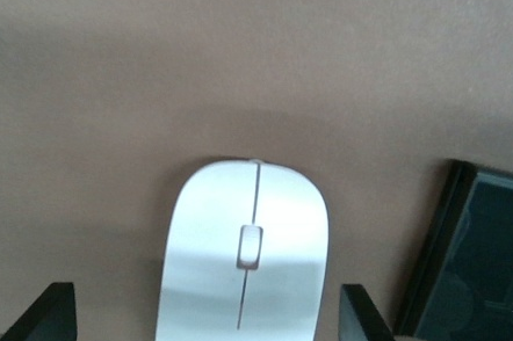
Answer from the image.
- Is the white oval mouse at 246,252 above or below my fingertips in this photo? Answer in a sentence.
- The white oval mouse at 246,252 appears above the fingertips in the photo.
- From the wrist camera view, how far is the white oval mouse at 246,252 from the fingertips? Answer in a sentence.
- The gap between the jaw tips and the white oval mouse at 246,252 is about 1.3 in.
